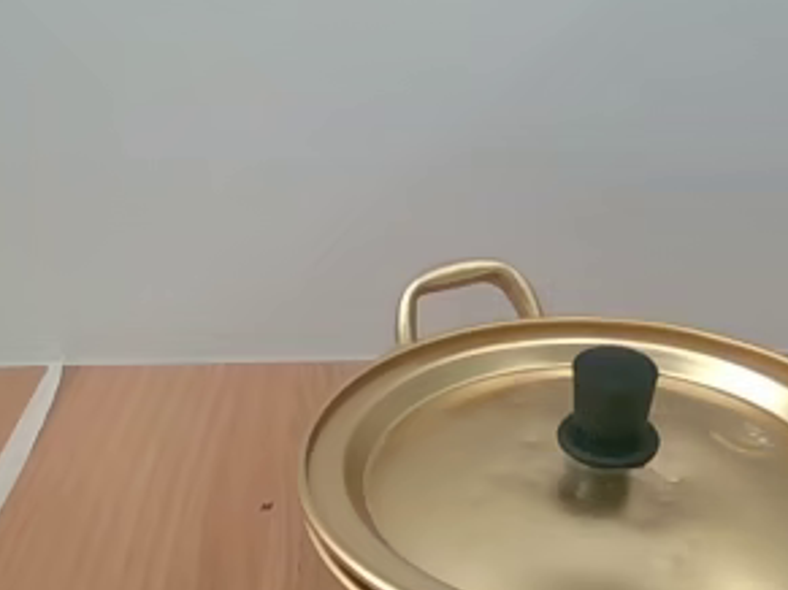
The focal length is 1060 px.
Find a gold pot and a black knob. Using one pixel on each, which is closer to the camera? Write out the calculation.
Gold pot: pixel (648, 572), depth ≈ 24.9 cm
Black knob: pixel (607, 434), depth ≈ 28.0 cm
Comparison: 24.9 < 28.0
Answer: gold pot
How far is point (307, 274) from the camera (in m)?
0.47
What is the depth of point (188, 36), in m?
0.42
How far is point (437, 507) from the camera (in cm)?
27.3
